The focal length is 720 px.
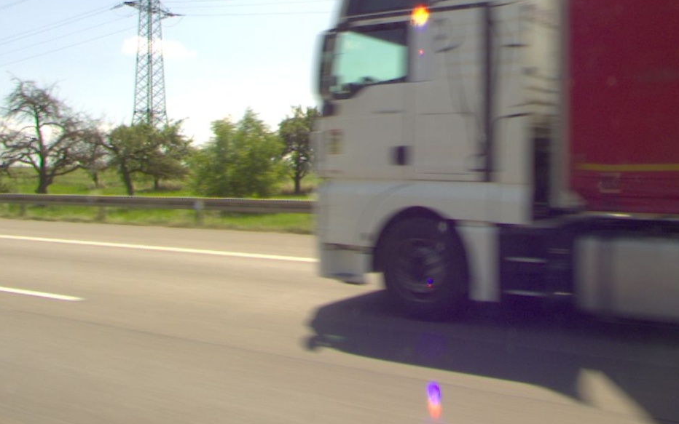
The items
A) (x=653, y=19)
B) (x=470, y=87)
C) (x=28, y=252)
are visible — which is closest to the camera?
(x=653, y=19)

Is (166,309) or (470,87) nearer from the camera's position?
(470,87)

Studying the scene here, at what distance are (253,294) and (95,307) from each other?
5.51 ft

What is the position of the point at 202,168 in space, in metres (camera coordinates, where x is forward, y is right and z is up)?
(40.73, -7.50, 2.36)

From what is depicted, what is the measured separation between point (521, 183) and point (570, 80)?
38.9 inches

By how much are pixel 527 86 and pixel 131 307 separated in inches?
184

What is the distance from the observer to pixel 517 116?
20.6 ft

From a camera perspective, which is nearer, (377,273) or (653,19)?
(653,19)

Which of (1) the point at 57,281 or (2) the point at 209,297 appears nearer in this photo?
(2) the point at 209,297

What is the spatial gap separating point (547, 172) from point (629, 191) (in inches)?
28.7

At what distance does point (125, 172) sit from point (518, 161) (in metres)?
43.3

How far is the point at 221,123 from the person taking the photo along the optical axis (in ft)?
134

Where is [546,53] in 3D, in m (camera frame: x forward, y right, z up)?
(6.06, 1.82, 1.34)

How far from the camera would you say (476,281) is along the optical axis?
6.60 meters

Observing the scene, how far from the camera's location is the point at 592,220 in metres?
6.44

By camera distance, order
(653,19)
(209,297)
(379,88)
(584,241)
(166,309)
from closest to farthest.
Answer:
(653,19)
(584,241)
(379,88)
(166,309)
(209,297)

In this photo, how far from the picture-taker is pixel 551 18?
19.7ft

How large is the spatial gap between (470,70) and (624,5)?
4.92 ft

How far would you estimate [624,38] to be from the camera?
5.62 meters

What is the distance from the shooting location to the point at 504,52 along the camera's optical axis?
20.7 ft

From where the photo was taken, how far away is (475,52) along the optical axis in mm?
6487

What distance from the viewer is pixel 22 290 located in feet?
30.1

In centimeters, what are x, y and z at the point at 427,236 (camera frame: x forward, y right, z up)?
(687, 86, -22)
